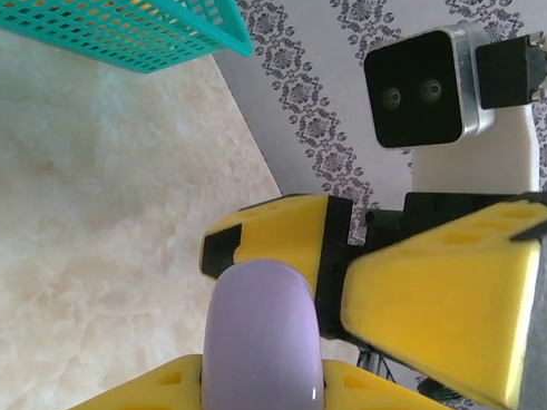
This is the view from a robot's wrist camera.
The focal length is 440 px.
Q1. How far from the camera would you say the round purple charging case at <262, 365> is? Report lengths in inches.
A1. 2.6

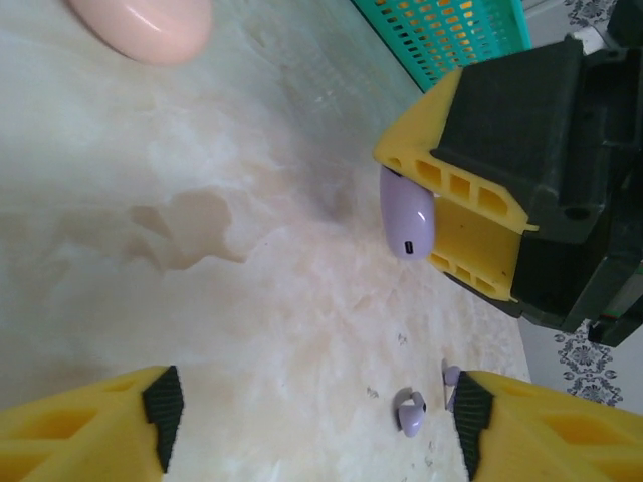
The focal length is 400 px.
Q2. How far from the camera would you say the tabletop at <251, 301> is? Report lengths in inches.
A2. 5.8

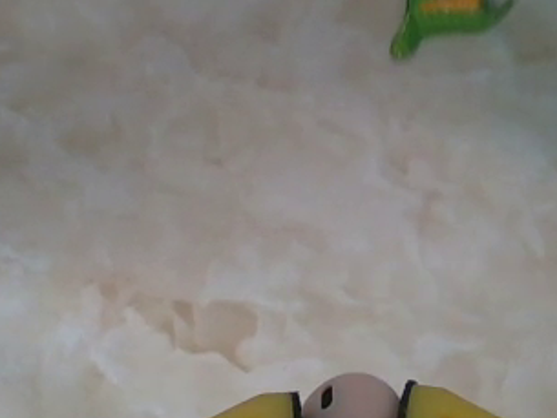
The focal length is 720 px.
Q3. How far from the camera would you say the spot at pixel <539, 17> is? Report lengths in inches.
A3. 12.9

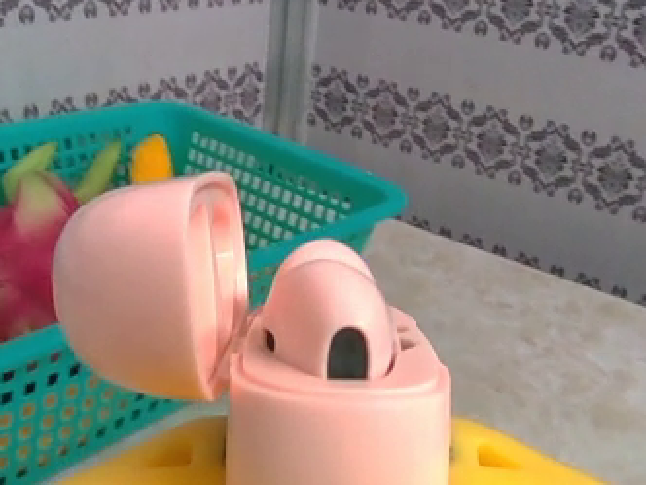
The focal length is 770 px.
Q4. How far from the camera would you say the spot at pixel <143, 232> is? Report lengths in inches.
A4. 2.7

